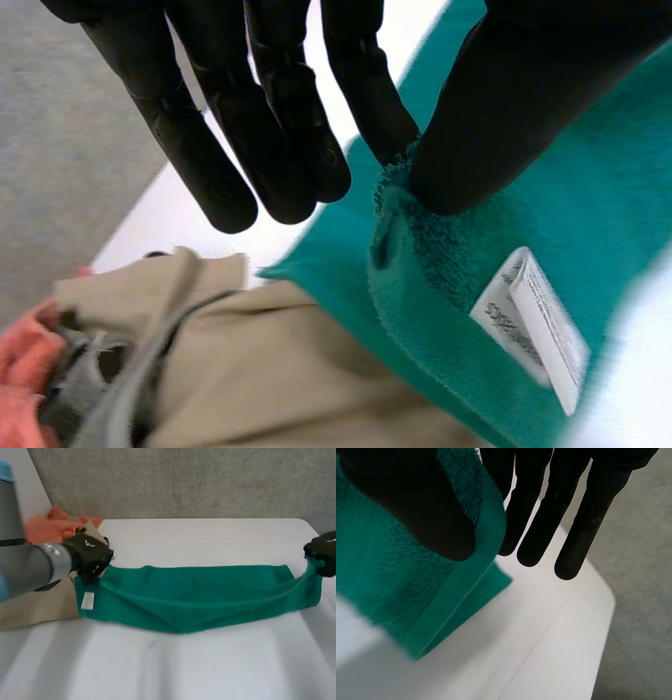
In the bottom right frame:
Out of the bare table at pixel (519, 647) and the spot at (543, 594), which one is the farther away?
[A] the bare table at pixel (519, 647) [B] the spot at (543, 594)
[B]
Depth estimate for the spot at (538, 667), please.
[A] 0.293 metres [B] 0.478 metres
[A]
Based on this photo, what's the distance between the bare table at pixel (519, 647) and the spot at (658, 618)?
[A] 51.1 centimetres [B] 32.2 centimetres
[A]
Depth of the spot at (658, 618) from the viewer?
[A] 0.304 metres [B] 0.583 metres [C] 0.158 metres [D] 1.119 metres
[B]
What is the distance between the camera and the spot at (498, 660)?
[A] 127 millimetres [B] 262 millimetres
[B]
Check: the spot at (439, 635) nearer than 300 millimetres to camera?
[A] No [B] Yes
[B]
